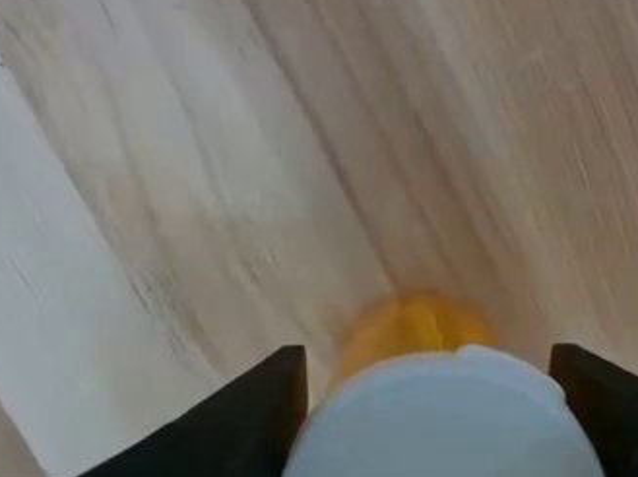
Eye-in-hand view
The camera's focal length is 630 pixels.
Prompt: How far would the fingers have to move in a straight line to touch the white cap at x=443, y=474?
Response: approx. 2.8 cm

